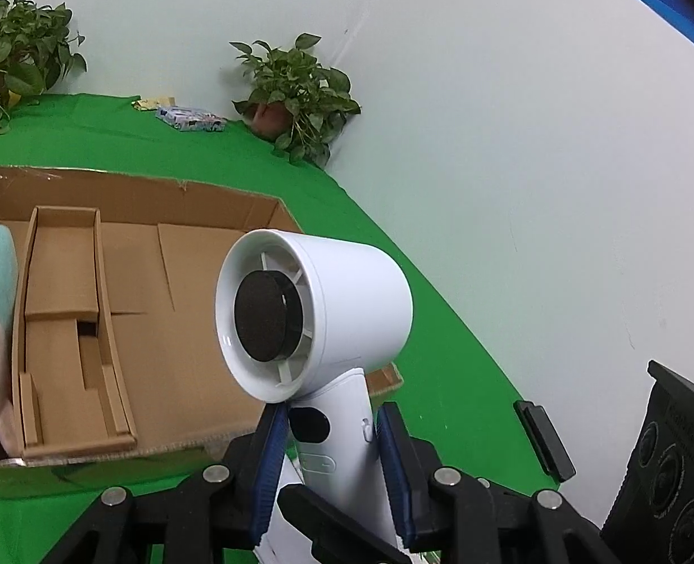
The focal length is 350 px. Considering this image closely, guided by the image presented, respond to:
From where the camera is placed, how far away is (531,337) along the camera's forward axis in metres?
0.63

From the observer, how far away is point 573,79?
1.730ft

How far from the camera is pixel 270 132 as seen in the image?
1058mm

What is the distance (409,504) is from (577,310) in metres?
0.66

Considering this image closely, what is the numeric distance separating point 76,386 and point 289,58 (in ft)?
3.62

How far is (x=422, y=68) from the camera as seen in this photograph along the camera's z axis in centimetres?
83.6

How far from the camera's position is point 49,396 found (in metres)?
0.16

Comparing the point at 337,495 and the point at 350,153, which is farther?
the point at 350,153

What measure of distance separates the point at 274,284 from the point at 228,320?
3.9cm

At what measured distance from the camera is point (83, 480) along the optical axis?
5.72 inches

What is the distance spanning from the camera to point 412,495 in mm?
69

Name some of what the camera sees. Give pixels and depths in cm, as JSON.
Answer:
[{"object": "black remote", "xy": [543, 440], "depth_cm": 49.8}, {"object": "small patterned packet", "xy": [190, 118], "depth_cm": 82.9}, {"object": "white handheld fan", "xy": [317, 321], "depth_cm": 9.4}, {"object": "open cardboard box", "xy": [131, 198], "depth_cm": 38.6}]

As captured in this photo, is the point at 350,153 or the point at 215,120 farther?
the point at 350,153

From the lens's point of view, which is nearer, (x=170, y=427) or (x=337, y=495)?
(x=337, y=495)

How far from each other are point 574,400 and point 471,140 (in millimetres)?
623

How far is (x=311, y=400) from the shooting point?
107 mm

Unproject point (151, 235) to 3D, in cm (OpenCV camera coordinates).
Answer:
(-26.8, -7.0, 41.5)

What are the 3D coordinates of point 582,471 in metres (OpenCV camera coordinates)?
(0.495, 0.373, 0.500)
